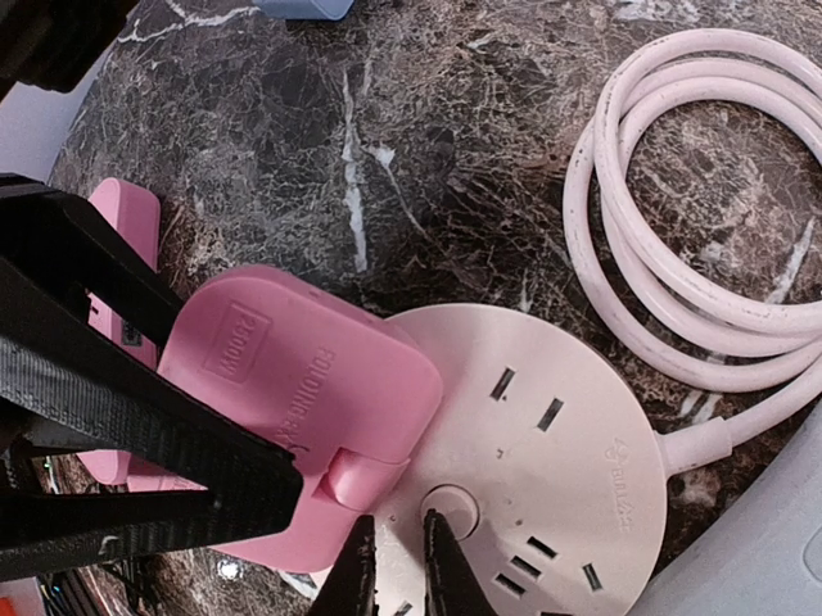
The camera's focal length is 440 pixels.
Prompt: If you walked around to the far side and faced the camera, would the round pale-pink socket near column 540, row 449 be on your right or left relative to the flat pink plug near column 302, row 411?
[a] right [b] left
Response: b

Prompt: Which side of the round pale-pink socket near column 540, row 449 needs a block so the flat pink plug near column 302, row 411 can't slide sideways into it, right or left, from the camera's view?
[a] right [b] left
Response: b

